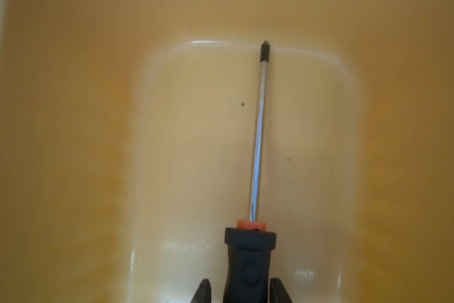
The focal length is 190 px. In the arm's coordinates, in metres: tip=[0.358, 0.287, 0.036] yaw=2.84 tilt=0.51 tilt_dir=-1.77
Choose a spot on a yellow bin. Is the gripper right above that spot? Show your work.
Yellow bin: pixel (112, 132)
Going straight down, the gripper lands at: (243, 284)
Gap right in the picture ≈ -0.074 m
Gap up in the picture ≈ 0.072 m
Picture right, in the arm's axes = (cos(yaw), sin(yaw)) = (cos(2.84), sin(2.84)) = (-0.955, 0.297)
Picture up, in the arm's axes = (-sin(yaw), cos(yaw)) = (-0.297, -0.955)
Move = gap right × picture right + gap up × picture up = -0.074 × (-0.955, 0.297) + 0.072 × (-0.297, -0.955) = (0.049, -0.091) m
Goal = tip + move = (0.358, 0.287) + (0.049, -0.091) = (0.407, 0.196) m
Length of the move = √(0.049² + (-0.091)²) = 0.103 m
Lined up (within 0.02 m)? 0.103 ≥ 0.02, so no
